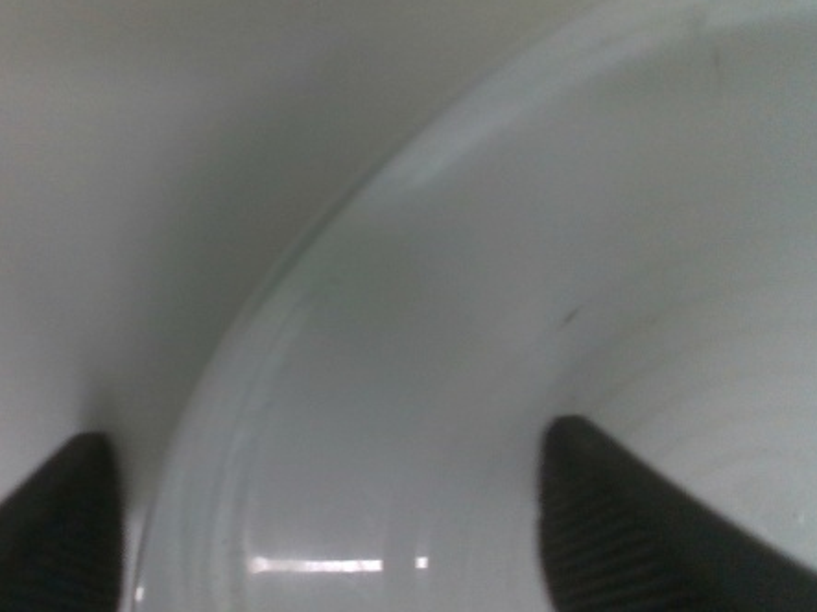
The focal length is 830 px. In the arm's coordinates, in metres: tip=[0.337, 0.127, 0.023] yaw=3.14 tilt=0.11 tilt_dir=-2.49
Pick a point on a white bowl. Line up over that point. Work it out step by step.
White bowl: pixel (611, 258)
Spot straight below the gripper: (337, 454)
Gap right in the image ≈ 0.042 m
Gap up in the image ≈ 0.027 m
Image right, in the arm's axes = (cos(yaw), sin(yaw)) = (cos(3.14), sin(3.14)) = (-1.000, 0.002)
Image up, in the arm's axes = (-sin(yaw), cos(yaw)) = (-0.002, -1.000)
Move = gap right × image right + gap up × image up = 0.042 × (-1.000, 0.002) + 0.027 × (-0.002, -1.000) = (-0.042, -0.027) m
New position = tip + move = (0.337, 0.127) + (-0.042, -0.027) = (0.295, 0.100) m
Length of the move = √((-0.042)² + (-0.027)²) = 0.050 m
Already lined up (within 0.02 m)? 0.050 ≥ 0.02, so no
